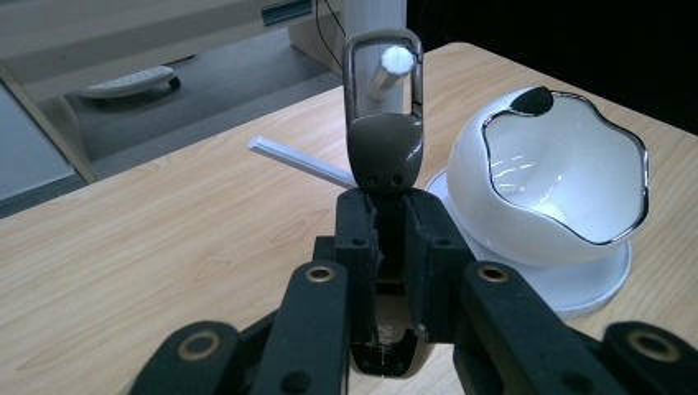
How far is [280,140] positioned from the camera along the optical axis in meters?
0.428

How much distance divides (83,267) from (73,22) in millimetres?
1235

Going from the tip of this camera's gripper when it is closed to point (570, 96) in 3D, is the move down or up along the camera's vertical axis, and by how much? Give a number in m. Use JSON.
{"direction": "up", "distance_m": 0.085}

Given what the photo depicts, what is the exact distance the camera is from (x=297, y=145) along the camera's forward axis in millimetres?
419

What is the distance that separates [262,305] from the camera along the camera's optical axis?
0.277 meters

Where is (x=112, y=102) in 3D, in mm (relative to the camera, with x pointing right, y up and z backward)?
(-1230, 494, -1843)

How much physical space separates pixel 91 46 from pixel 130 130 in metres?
0.499

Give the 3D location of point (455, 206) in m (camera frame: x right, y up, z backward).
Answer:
(0.079, -0.007, -0.268)

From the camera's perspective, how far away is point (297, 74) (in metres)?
1.931

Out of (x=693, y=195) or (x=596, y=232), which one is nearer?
(x=596, y=232)

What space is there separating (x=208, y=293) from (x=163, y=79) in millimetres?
1952

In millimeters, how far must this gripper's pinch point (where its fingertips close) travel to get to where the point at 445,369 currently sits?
172

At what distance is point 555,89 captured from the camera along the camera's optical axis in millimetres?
473

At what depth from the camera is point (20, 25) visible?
3.552ft

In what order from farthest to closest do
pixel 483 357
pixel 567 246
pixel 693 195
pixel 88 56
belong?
1. pixel 88 56
2. pixel 693 195
3. pixel 567 246
4. pixel 483 357

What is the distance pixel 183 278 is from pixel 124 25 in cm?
131.4

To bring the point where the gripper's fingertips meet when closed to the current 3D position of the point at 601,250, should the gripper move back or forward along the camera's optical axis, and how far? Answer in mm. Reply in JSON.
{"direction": "forward", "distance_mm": 108}

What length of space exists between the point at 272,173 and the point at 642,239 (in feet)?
1.140

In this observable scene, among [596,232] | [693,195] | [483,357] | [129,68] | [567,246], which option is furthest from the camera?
[129,68]

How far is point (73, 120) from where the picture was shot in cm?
159.8

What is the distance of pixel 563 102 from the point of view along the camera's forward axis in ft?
0.894

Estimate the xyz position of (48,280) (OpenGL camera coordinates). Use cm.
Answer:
(-25.8, -7.1, -30.4)

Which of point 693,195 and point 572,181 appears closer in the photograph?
point 572,181

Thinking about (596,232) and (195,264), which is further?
(195,264)

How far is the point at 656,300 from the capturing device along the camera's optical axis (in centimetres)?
26.2

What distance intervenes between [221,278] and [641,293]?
327mm

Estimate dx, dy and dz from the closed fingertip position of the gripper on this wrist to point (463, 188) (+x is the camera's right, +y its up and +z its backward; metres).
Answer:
(0.069, 0.014, -0.134)
